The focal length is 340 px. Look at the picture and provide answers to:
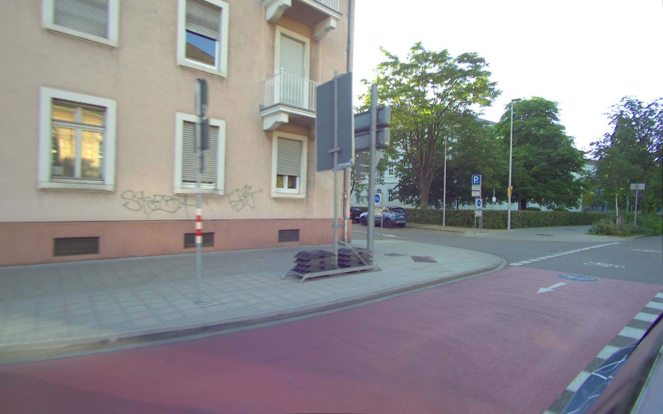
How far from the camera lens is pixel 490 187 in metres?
30.8

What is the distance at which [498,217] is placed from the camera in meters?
23.0

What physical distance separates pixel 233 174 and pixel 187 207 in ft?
5.46

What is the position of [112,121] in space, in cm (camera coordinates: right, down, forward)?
(-522, -191, 833)

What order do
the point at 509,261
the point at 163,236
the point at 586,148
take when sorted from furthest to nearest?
the point at 586,148 > the point at 509,261 > the point at 163,236

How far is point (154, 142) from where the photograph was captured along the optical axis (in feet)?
29.5

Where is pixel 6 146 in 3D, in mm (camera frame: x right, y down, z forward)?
(-6693, -1136, 7152)

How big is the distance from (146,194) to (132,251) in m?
1.43

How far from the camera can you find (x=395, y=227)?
24.6 metres

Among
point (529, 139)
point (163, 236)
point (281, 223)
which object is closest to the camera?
point (163, 236)

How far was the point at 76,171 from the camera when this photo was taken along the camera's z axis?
8.06 metres

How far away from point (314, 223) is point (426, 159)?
19.4m

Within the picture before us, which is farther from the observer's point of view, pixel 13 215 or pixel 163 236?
pixel 163 236

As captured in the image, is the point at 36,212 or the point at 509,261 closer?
the point at 36,212

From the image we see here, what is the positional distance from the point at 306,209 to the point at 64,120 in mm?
7153

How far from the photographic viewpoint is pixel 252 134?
35.4ft

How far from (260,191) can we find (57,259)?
5.37 meters

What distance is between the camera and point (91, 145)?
8439mm

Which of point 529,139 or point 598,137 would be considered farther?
point 529,139

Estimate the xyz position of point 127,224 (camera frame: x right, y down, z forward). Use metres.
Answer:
(-4.97, 0.51, 8.55)

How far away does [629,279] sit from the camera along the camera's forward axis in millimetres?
7349

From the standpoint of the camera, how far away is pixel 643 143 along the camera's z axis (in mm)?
25066

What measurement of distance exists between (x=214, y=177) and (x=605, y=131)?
33.6 m
